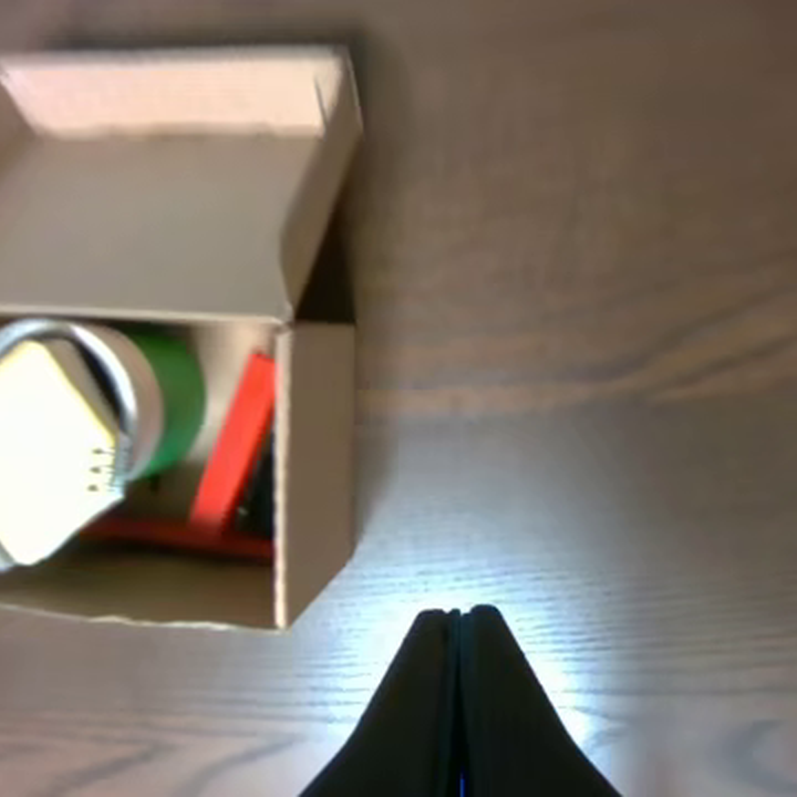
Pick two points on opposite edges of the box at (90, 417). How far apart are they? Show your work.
Real size ≈ 28.3 cm
Opposite edges: (87, 618), (96, 53)
Apparent size = √((96 − 87)² + (618 − 53)²) = 565 px
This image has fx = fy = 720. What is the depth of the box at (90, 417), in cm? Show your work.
Distance from the camera = focal length × real size / apparent size = 720 × 28.3 / 565 = 36.1 cm
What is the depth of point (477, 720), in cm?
6.5
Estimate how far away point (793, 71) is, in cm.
35.8
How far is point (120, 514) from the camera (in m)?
0.425
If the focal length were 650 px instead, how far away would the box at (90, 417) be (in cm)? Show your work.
Distance from the camera = focal length × real size / apparent size = 650 × 28.3 / 565 = 32.6 cm
